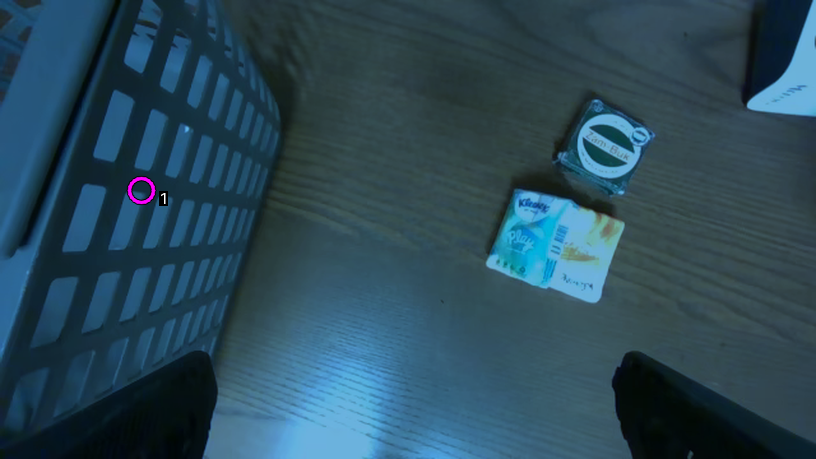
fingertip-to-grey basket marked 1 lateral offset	0.121 m left.
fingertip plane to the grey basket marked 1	0.103 m.
